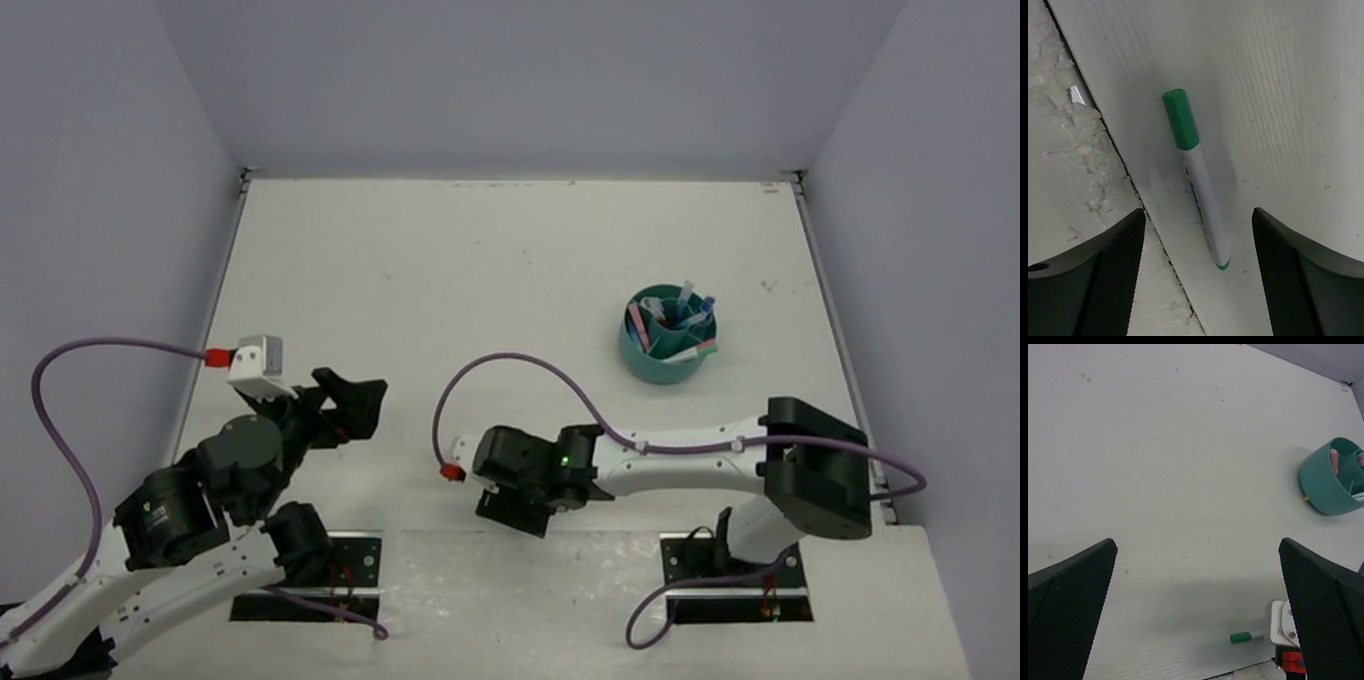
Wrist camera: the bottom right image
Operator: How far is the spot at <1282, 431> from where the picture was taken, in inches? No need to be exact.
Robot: ~24 inches
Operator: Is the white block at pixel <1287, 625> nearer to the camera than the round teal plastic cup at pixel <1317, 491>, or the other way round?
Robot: The white block
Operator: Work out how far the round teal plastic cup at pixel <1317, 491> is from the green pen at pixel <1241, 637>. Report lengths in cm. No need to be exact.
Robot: ~31 centimeters
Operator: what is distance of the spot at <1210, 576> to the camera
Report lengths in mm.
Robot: ~411 millimeters
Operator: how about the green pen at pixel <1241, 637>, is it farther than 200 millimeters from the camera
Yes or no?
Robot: Yes
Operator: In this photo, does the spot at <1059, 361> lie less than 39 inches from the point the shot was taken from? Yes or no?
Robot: Yes
